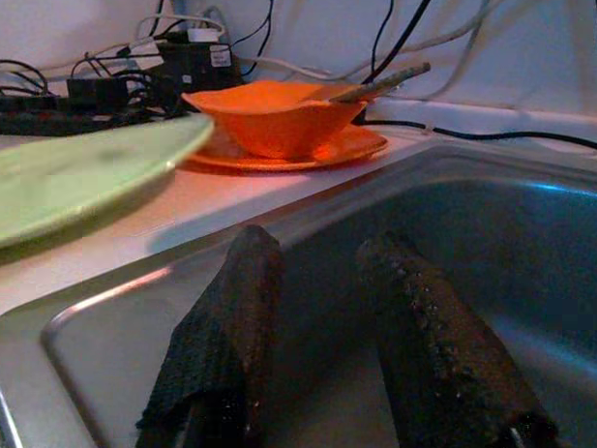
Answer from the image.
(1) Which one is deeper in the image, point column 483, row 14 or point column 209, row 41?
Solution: Point column 209, row 41
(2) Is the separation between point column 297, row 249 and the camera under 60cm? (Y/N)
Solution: Y
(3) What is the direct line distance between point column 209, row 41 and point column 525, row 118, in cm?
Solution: 48.9cm
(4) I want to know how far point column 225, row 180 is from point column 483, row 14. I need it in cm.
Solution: 31.5cm
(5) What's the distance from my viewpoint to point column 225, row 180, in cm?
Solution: 34.5cm
